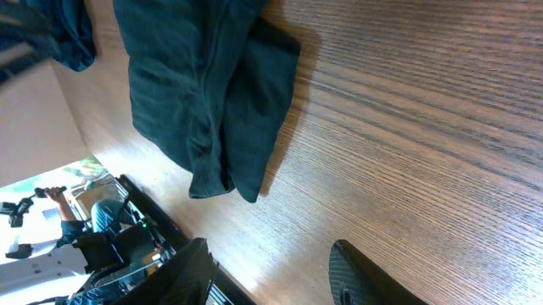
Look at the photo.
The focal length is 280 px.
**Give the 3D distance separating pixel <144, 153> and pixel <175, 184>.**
9.8 centimetres.

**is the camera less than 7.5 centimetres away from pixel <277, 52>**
No.

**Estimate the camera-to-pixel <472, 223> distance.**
14.1 centimetres.

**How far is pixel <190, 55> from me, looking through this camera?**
19.8 centimetres.

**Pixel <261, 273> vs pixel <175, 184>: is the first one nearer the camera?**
Yes.

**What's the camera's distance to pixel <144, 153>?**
48.1 centimetres.

